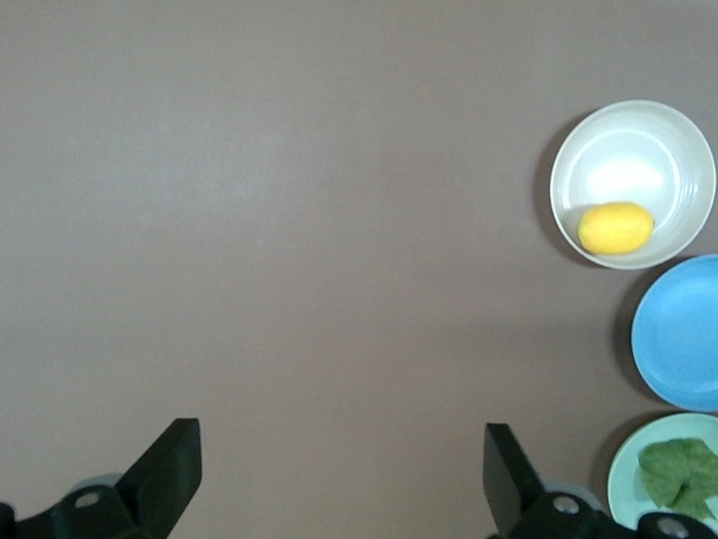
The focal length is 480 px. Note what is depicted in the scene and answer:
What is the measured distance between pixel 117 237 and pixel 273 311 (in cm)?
21.6

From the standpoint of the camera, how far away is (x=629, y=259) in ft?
1.90

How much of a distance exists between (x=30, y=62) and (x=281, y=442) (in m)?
0.56

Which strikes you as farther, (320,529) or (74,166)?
(320,529)

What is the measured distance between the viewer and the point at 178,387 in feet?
2.09

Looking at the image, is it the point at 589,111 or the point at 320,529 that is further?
the point at 320,529

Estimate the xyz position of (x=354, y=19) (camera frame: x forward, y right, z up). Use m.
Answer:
(0.570, -0.006, 0.298)

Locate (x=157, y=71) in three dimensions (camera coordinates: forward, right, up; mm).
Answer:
(585, -244, 239)

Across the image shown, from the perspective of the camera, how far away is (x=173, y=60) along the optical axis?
582 mm

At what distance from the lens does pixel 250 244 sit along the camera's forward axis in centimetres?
60.9

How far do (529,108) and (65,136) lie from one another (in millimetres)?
570

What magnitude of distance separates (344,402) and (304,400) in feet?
0.17

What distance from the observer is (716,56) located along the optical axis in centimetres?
56.1

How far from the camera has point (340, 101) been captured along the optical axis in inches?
22.94

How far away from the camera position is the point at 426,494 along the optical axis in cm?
64.3

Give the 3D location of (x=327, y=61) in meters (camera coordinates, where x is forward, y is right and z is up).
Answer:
(0.577, -0.037, 0.250)

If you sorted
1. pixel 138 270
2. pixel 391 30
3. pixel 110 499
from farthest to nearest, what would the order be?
pixel 138 270 → pixel 391 30 → pixel 110 499

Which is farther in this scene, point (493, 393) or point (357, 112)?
point (493, 393)

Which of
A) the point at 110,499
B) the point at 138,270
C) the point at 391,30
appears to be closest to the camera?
the point at 110,499

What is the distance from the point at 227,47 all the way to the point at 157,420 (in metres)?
0.48

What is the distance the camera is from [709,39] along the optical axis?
55.8 centimetres

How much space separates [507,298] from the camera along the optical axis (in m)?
0.61

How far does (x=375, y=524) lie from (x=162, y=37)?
678 mm
